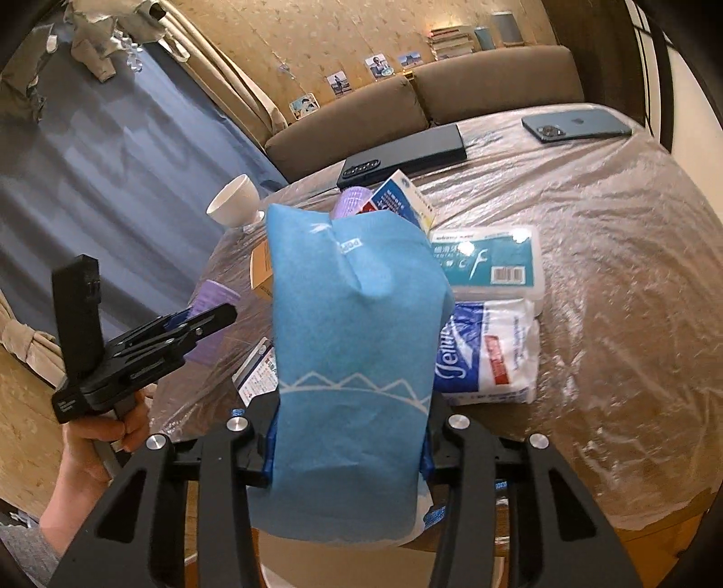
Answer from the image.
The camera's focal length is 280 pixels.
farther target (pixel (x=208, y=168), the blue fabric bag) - Pixel (x=208, y=168)
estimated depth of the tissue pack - 117 mm
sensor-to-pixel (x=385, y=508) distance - 69 mm
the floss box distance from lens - 146 mm
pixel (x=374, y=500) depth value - 70 mm
